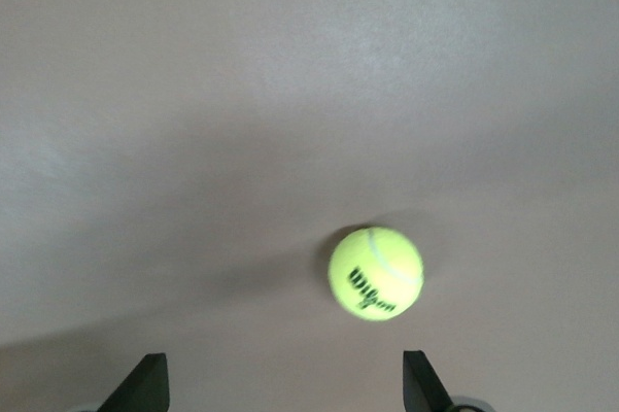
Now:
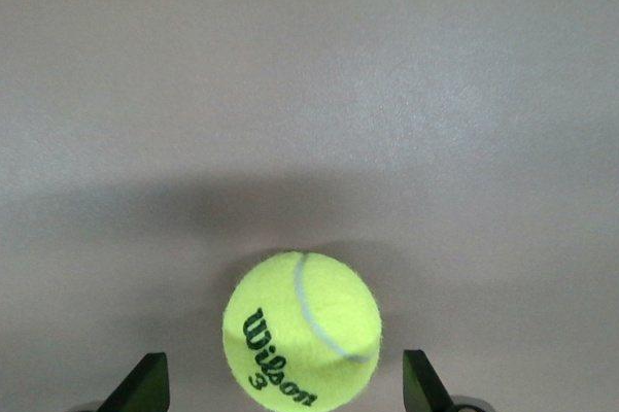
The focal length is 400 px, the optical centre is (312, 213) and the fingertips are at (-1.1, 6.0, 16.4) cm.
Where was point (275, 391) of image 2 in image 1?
[372, 308]
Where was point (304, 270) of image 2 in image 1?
[374, 240]
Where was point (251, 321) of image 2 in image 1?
[353, 274]
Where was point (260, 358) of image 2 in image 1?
[361, 293]
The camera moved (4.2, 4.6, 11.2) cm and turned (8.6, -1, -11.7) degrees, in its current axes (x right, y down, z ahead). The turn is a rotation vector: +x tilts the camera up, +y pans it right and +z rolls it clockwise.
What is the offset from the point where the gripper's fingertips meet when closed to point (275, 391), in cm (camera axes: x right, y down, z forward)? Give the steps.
Match in image 1: (372, 308)
Lens distortion: small
With the camera's turn undone = (372, 308) rotated by (-8.6, 1, 11.7) degrees = (354, 386)
Parallax in x = 354 - 275 = 79 px
Pixels from centre = 354 - 312 = 42 px
Depth = (focal length * move right - pixels from centre * move ahead) / parallax = (400 * 4.2 - 42 * 11.2) / 79 = (1680 - 470.4) / 79 = 1209.6 / 79 = 15.3 cm
Right of the camera = (x - centre x) * depth / focal length = (275 - 312) * 15.3 / 400 = -1.4 cm
Down from the camera = (y - centre y) * depth / focal length = (391 - 213) * 15.3 / 400 = 6.8 cm
Offset = (right, down, depth) - fingertips = (-1.4, 6.8, 15.3) - (-1.1, 6.0, 16.4) = (-0.3, 0.8, -1.1) cm
Between the fingers? yes
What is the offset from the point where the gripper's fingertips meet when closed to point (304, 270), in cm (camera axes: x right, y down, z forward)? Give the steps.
Match in image 1: (374, 240)
Lens distortion: small
With the camera's turn undone = (374, 240) rotated by (-8.6, 1, 11.7) degrees = (370, 314)
Parallax in x = 370 - 304 = 66 px
Pixels from centre = 370 - 312 = 58 px
Depth = (focal length * move right - pixels from centre * move ahead) / parallax = (400 * 4.2 - 58 * 11.2) / 66 = (1680 - 649.6) / 66 = 1030.4 / 66 = 15.6 cm
Right of the camera = (x - centre x) * depth / focal length = (304 - 312) * 15.6 / 400 = -0.3 cm
Down from the camera = (y - centre y) * depth / focal length = (270 - 213) * 15.6 / 400 = 2.2 cm
Offset = (right, down, depth) - fingertips = (-0.3, 2.2, 15.6) - (-1.1, 6.0, 16.4) = (0.8, -3.8, -0.8) cm
Between the fingers? no
